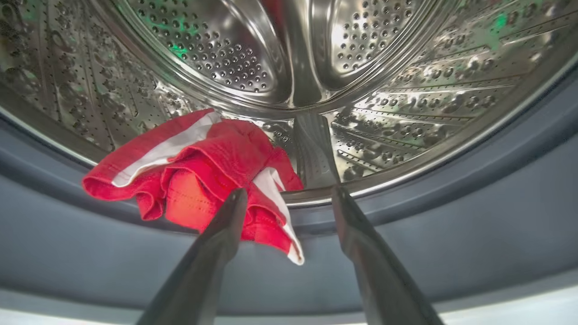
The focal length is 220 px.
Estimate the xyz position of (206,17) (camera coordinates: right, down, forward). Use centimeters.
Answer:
(-12.9, -22.3, 35.4)

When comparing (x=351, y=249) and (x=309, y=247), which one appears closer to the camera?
(x=351, y=249)

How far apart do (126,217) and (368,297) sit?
0.162m

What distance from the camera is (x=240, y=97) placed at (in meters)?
0.439

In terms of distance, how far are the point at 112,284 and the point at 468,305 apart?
0.607ft

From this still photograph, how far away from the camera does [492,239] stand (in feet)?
0.343

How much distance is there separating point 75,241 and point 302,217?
14.4 cm

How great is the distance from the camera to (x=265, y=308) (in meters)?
0.131

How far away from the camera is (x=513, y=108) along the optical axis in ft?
0.398

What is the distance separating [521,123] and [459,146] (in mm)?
32

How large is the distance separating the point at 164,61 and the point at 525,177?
0.454 metres

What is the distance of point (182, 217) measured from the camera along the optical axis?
0.149 metres

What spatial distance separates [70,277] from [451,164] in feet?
0.760

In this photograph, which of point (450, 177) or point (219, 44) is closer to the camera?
point (450, 177)

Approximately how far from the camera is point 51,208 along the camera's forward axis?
123 millimetres

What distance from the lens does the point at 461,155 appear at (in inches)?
5.45

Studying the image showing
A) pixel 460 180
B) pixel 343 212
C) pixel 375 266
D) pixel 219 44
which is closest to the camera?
pixel 375 266

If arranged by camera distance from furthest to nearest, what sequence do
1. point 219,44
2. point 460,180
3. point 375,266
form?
point 219,44
point 460,180
point 375,266

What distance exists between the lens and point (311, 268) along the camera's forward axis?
14.5 centimetres

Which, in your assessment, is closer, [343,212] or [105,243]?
[343,212]

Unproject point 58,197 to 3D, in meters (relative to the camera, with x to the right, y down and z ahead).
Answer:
(-0.139, 0.026, 0.130)

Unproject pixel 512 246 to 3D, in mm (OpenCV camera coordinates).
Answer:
(105, 43, 97)

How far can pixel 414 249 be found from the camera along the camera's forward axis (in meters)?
0.129
